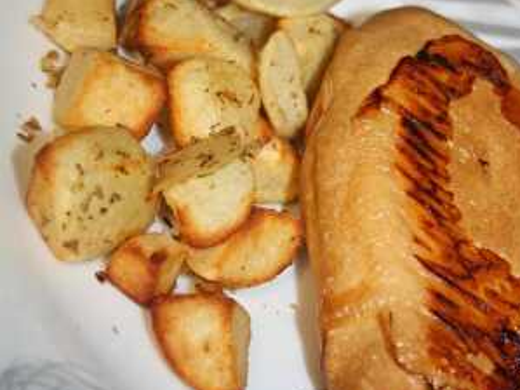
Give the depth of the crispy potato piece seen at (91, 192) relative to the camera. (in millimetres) 517
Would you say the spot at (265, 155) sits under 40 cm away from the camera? No
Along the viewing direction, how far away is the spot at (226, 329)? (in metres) 0.521
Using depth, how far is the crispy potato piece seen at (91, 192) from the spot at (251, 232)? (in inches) 2.3
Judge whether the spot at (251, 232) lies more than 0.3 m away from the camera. Yes
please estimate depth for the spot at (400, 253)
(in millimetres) 536
